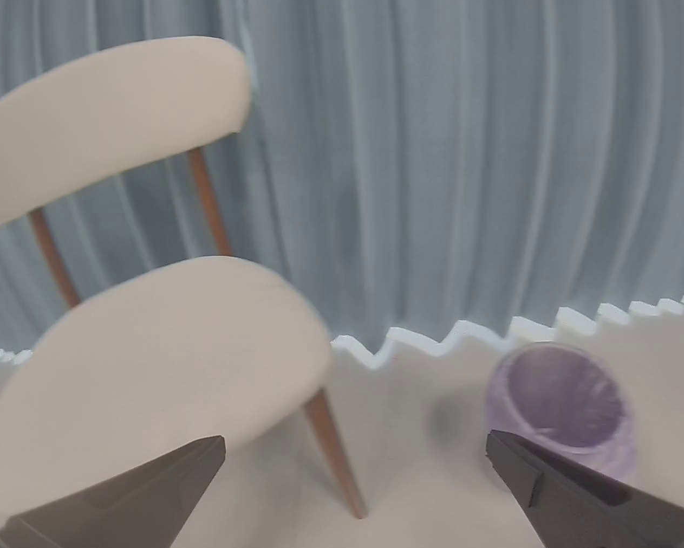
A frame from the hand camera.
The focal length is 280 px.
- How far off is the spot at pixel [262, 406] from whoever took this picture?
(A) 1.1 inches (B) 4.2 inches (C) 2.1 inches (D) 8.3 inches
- D
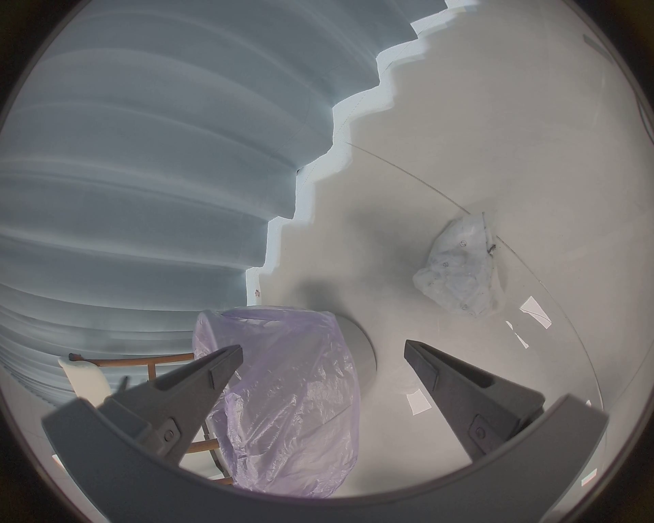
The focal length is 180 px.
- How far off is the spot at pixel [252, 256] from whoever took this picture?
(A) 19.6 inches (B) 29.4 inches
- A
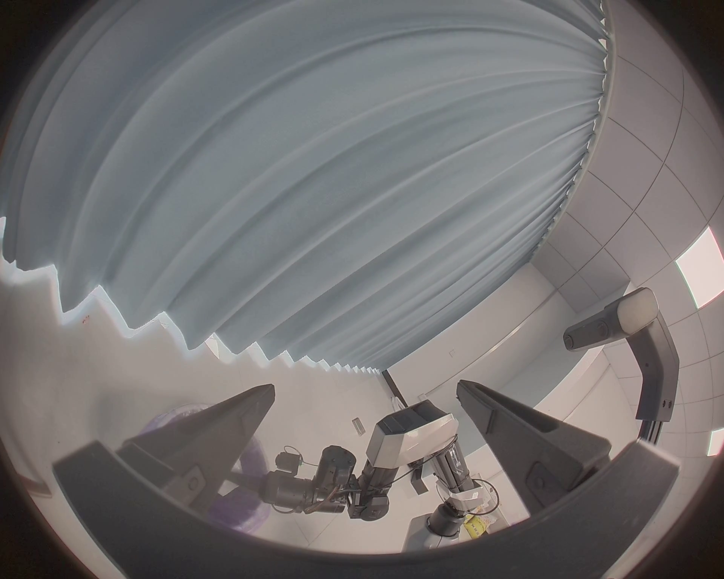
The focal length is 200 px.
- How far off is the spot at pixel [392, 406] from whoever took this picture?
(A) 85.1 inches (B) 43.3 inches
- A
